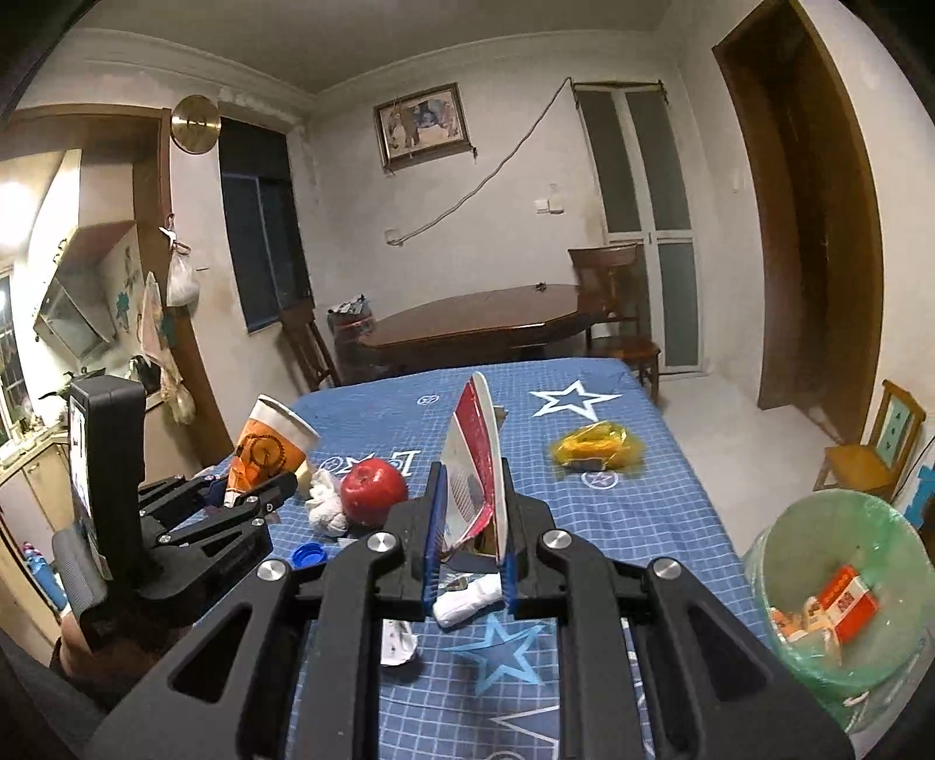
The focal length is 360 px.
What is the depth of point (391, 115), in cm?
185.3
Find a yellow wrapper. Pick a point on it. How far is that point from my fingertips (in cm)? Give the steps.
Where the fingertips would meet: pixel (475, 487), depth ≈ 12.9 cm
Yellow wrapper: pixel (602, 444), depth ≈ 38.1 cm
Forward = object depth - fingertip depth = 38.1 - 12.9 = 25.2 cm
Right of the fingertips ≈ 14.4 cm
Down from the fingertips ≈ 2.7 cm
Distance = sqrt(forward^2 + right^2 + down^2) = sqrt(25.2^2 + 14.4^2 + 2.7^2) = 29.1 cm
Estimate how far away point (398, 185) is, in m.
2.075
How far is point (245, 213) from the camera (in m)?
1.611
